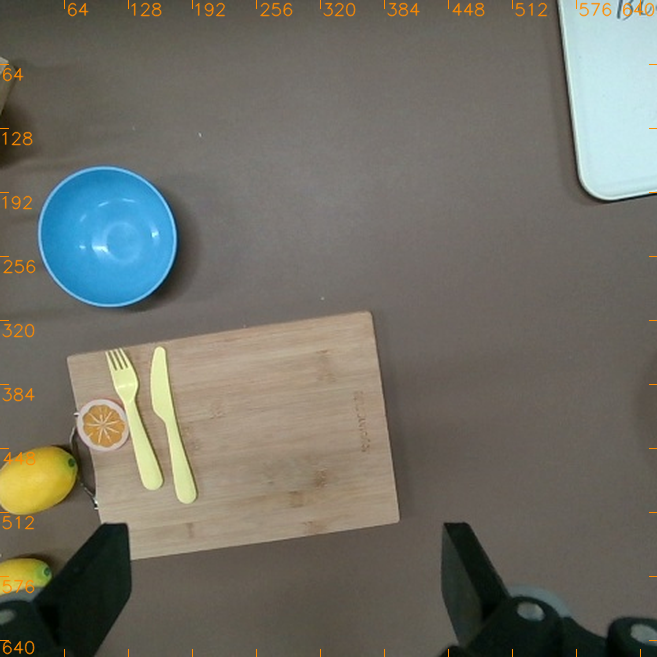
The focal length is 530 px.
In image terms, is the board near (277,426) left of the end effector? Yes
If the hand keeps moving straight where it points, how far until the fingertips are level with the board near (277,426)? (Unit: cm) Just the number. 40.3
